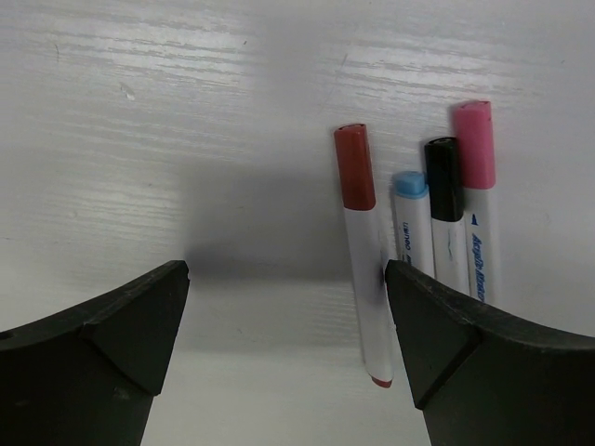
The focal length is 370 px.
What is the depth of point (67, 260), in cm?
15.1
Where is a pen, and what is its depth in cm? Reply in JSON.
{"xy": [351, 146], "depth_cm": 12.9}
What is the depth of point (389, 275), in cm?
14.9
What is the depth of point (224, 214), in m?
0.145
